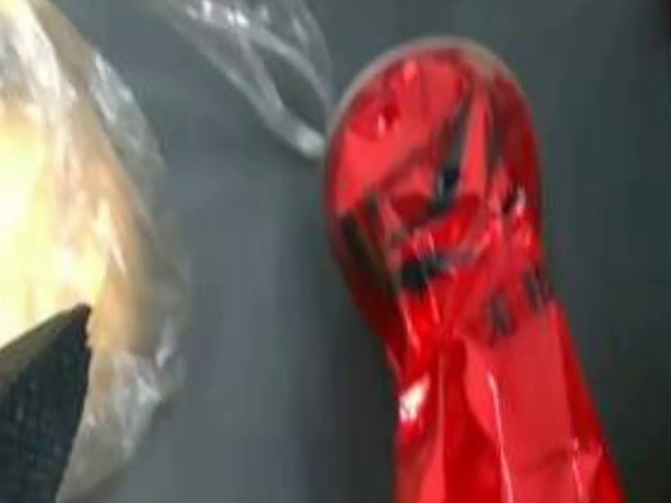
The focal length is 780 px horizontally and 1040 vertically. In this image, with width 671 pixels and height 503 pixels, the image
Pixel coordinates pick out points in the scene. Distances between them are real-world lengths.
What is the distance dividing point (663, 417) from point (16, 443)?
0.172 m

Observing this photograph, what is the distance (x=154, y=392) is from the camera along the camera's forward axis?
7.64 inches

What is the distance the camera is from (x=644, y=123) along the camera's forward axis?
0.905ft

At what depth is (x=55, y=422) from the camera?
109 millimetres

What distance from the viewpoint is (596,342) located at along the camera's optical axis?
0.720 feet

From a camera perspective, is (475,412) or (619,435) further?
(619,435)

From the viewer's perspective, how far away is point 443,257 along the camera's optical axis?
160mm

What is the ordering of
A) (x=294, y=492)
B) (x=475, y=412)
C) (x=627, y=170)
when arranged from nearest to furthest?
1. (x=475, y=412)
2. (x=294, y=492)
3. (x=627, y=170)

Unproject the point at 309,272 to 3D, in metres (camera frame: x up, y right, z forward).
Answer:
(-0.005, -0.007, 0.223)

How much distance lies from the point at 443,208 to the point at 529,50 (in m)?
0.146

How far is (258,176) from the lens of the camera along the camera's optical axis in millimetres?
241

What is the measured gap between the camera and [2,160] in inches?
6.64

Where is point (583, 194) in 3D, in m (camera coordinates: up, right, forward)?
(0.014, 0.082, 0.253)

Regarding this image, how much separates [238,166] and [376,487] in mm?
92

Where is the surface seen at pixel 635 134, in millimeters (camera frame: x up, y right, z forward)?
(31, 106, 272)

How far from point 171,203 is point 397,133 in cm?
8.2

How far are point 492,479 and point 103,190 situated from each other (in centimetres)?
10.5

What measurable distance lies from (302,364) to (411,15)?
0.441 ft

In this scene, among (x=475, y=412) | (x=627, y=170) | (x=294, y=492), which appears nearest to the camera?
(x=475, y=412)

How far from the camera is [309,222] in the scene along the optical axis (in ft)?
0.763

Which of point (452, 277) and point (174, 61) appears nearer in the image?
point (452, 277)

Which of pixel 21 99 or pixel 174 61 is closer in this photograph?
pixel 21 99

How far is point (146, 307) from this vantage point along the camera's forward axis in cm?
19.3
